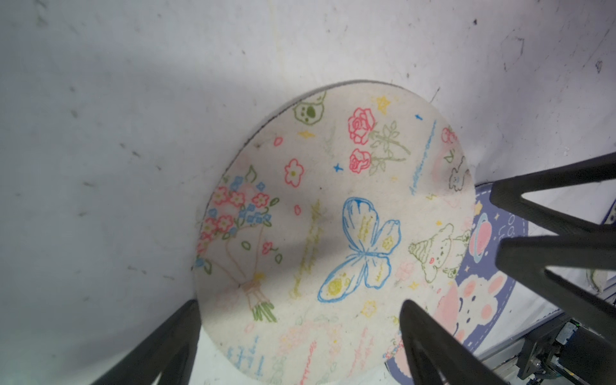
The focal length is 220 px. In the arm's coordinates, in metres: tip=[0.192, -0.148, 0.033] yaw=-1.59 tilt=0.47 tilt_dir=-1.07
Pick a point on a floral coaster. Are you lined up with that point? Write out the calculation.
Floral coaster: pixel (333, 217)
Going straight down, the gripper lands at: (290, 286)
Error right in the image ≈ 0.023 m
Error up in the image ≈ 0.031 m
Image right, in the arm's axes = (cos(yaw), sin(yaw)) = (cos(-1.59), sin(-1.59)) = (-0.019, -1.000)
Image up, in the arm's axes = (-sin(yaw), cos(yaw)) = (1.000, -0.019)
Move = error right × image right + error up × image up = 0.023 × (-0.019, -1.000) + 0.031 × (1.000, -0.019) = (0.031, -0.024) m
Goal = tip + move = (0.192, -0.148) + (0.031, -0.024) = (0.223, -0.172) m
Distance to move = √(0.031² + (-0.024)²) = 0.039 m
Lined up (within 0.02 m)? 0.039 ≥ 0.02, so no
